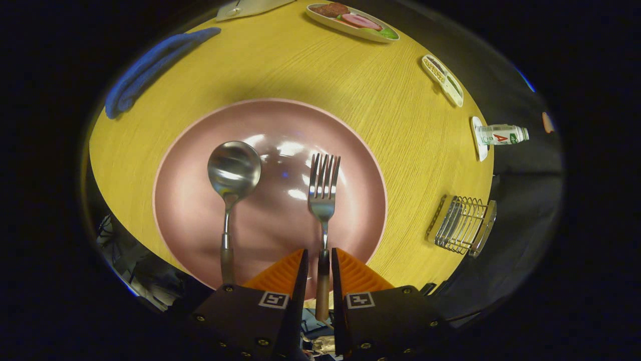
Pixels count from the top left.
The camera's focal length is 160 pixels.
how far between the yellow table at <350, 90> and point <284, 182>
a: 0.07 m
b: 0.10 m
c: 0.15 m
c
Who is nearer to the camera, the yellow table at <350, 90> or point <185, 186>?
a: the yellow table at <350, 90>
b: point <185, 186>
b
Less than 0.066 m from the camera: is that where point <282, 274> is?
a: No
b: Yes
a
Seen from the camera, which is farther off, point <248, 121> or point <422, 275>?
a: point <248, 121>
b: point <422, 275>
b
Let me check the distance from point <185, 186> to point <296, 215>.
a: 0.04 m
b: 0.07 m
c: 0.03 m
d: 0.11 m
d
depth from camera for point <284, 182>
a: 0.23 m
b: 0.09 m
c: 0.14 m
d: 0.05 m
c
